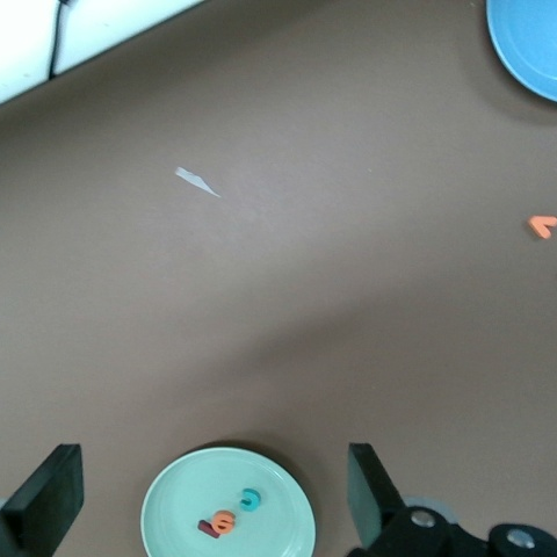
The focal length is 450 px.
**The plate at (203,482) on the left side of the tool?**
yes

